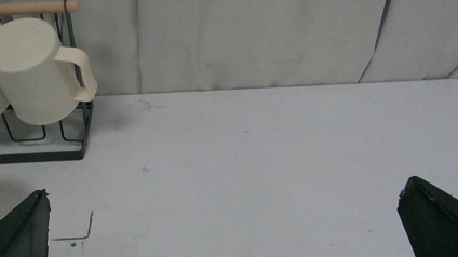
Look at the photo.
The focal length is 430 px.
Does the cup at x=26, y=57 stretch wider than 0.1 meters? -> no
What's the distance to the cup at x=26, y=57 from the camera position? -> 0.42 meters
